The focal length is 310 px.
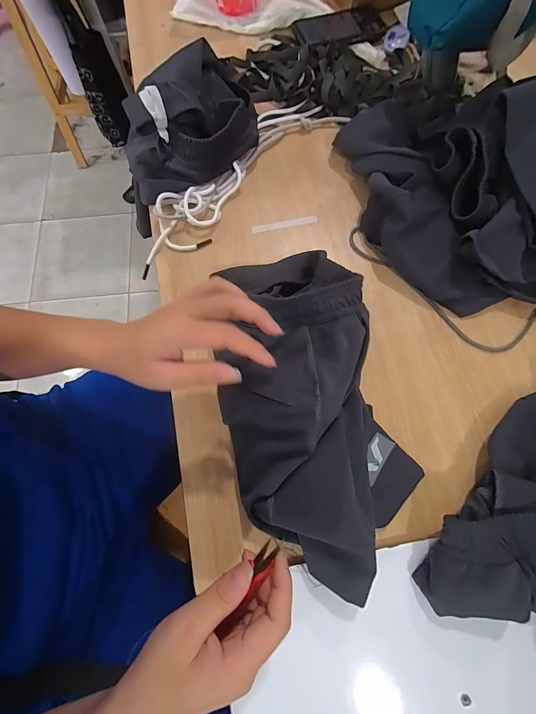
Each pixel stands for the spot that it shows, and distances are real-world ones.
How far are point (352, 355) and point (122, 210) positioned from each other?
147.0cm

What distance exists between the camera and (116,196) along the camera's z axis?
1428 mm

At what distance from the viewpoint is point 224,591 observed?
0.214 meters

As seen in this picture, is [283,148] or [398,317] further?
[283,148]

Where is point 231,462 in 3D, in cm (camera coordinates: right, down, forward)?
(-4.2, 12.3, 35.7)

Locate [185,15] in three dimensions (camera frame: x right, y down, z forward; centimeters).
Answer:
(-15.8, -65.2, 58.9)

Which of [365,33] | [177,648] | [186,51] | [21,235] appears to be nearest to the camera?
[177,648]

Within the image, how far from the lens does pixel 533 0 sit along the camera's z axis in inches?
13.26

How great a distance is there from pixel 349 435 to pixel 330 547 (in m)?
0.102

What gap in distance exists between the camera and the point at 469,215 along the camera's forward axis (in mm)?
377

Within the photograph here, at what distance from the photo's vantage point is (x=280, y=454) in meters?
0.308

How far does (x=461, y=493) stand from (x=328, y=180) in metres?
0.459

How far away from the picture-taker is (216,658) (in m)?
0.199

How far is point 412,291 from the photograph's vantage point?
1.380ft

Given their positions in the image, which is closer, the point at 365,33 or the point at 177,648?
the point at 177,648

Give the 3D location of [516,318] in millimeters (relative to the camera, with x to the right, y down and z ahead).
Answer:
(325, -50, 404)

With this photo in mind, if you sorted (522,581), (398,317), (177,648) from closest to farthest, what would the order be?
1. (177,648)
2. (522,581)
3. (398,317)

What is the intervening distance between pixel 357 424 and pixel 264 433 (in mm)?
104

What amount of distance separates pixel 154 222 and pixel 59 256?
1.194m

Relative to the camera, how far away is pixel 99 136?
157.1cm

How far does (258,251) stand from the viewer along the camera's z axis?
0.446 metres

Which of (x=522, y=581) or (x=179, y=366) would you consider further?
(x=522, y=581)

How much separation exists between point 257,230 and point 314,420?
0.300 metres
